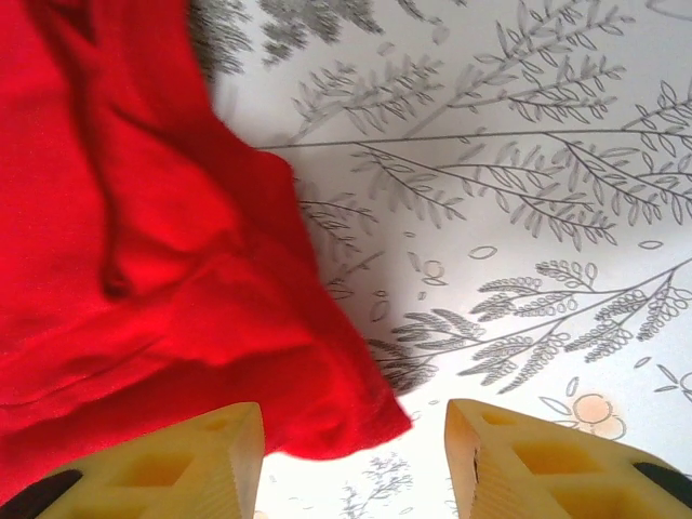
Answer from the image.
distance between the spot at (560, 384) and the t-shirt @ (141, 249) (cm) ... 14.7
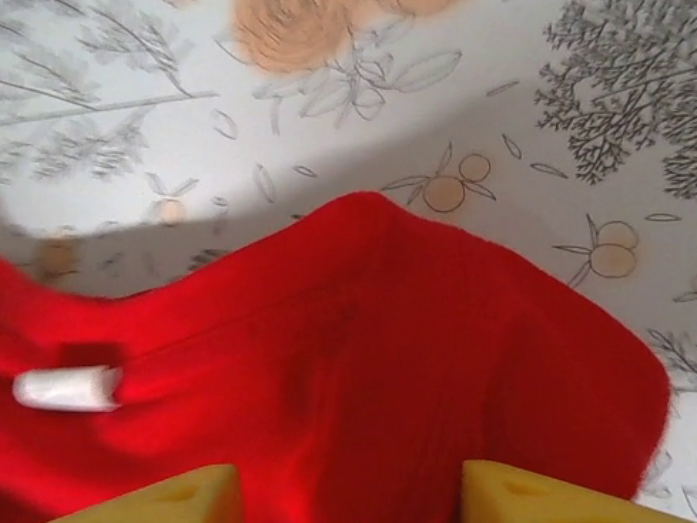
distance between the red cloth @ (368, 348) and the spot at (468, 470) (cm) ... 3.3
